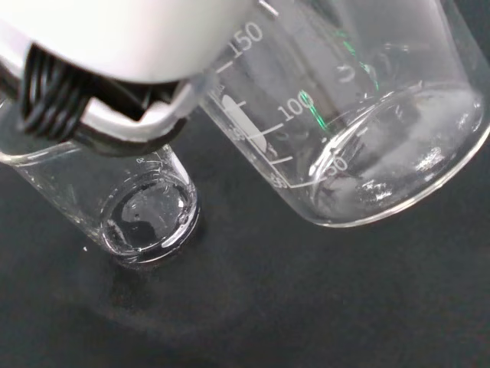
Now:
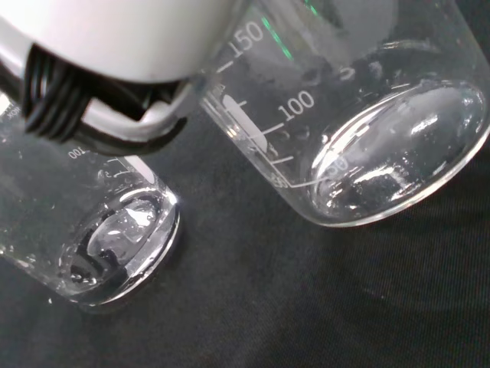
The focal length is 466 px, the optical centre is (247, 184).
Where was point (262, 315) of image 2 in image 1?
[263, 298]
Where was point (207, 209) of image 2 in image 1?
[221, 205]
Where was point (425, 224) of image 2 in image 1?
[377, 262]
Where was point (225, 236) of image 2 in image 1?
[237, 232]
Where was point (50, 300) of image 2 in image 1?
[85, 248]
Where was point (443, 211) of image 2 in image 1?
[389, 256]
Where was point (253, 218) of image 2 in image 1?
[259, 223]
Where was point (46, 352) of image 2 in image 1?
[88, 289]
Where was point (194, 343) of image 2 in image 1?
[212, 307]
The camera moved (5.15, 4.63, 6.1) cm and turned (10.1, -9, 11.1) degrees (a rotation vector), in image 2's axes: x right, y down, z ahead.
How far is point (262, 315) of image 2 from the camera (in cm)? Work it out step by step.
Match in image 1: (263, 298)
Lens distortion: small
With the camera's turn undone = (263, 298) rotated by (-10.1, 9, -11.1) degrees = (373, 380)
Disparity in x = 373 - 262 = 111 px
Pixels from centre = 373 - 247 = 126 px
Depth = (focal length * move right - pixels from centre * move ahead) / disparity = (466 * 5.15 - 126 * 6.1) / 111 = (2399.9 - 768.6) / 111 = 1631.3 / 111 = 14.7 cm
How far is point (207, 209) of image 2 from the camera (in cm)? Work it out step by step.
Match in image 1: (221, 205)
Lens distortion: small
With the camera's turn undone = (221, 205) rotated by (-10.1, 9, -11.1) degrees = (307, 286)
Disparity in x = 307 - 207 = 100 px
Pixels from centre = 307 - 247 = 60 px
Depth = (focal length * move right - pixels from centre * move ahead) / disparity = (466 * 5.15 - 60 * 6.1) / 100 = (2399.9 - 366) / 100 = 2033.9 / 100 = 20.3 cm
